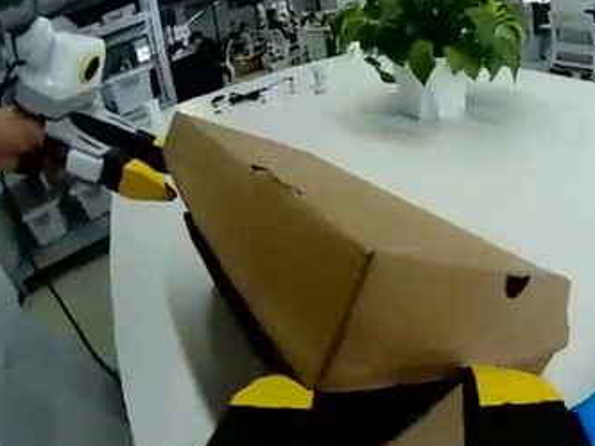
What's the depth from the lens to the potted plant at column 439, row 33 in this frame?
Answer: 55.4cm
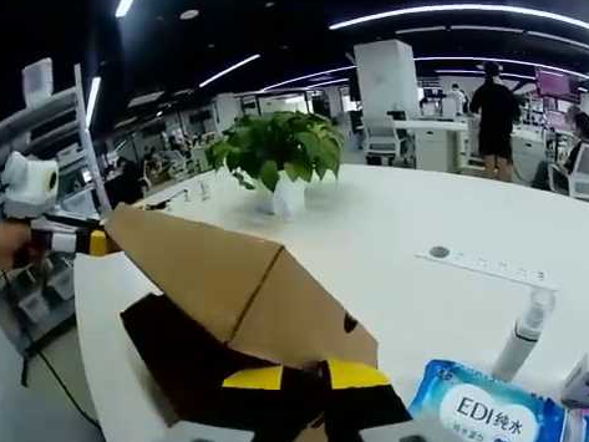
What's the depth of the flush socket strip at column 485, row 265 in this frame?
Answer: 37.0cm
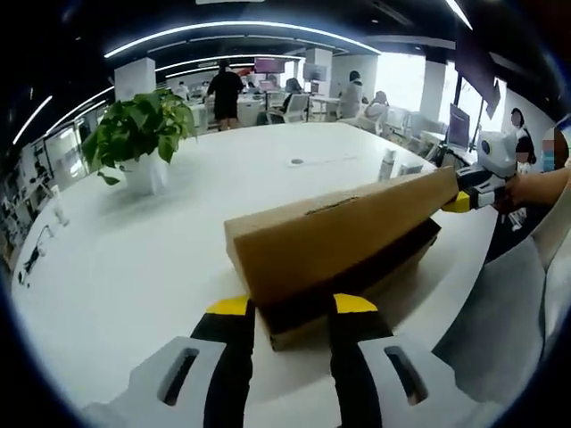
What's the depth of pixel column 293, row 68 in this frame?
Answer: 498.7cm
